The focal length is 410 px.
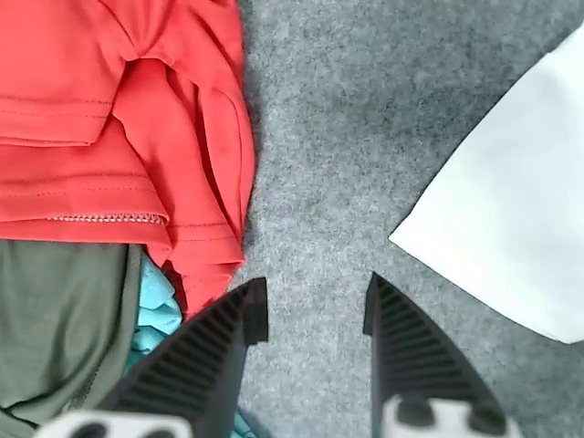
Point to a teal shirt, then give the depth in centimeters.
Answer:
[155,310], 19.4 centimeters

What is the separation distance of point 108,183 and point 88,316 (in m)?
0.060

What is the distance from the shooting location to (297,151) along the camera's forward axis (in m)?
0.200

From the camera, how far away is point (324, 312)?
216 mm

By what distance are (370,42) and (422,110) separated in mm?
39

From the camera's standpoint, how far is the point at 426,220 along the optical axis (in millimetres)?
202

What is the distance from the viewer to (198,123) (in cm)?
18.9

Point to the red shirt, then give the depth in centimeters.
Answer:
[109,109], 17.0 centimeters

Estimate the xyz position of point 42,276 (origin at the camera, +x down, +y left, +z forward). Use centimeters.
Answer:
(2.4, 10.6, 17.6)

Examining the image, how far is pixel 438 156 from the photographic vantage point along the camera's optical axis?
0.647 feet

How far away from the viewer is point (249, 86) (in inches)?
7.67

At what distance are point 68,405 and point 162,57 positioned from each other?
0.548ft

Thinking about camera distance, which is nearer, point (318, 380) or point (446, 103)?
point (446, 103)

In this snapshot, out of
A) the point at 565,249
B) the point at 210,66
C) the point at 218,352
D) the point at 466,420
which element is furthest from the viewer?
the point at 565,249

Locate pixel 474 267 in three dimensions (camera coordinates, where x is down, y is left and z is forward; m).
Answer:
(0.024, -0.091, 0.206)

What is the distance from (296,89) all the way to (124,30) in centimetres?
7.6

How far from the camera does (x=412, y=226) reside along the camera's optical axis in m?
0.203

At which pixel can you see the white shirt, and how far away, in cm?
(521, 219), 20.0 cm

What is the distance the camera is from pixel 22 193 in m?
0.170

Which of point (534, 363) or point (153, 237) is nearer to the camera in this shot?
point (153, 237)

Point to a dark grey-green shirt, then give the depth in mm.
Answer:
(55, 319), 182 mm
